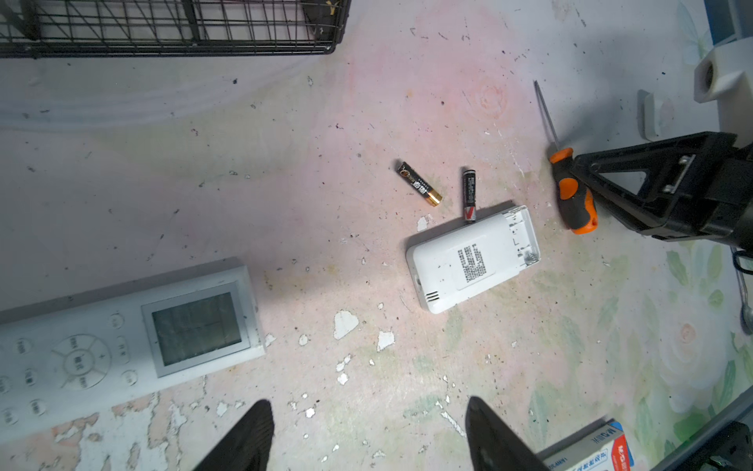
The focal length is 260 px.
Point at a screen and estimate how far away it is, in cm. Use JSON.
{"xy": [196, 329], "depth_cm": 15.8}
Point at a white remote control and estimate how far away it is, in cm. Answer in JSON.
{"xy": [468, 261], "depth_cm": 21.7}
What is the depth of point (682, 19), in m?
0.361
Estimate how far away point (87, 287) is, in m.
0.157
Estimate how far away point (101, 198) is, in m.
0.161
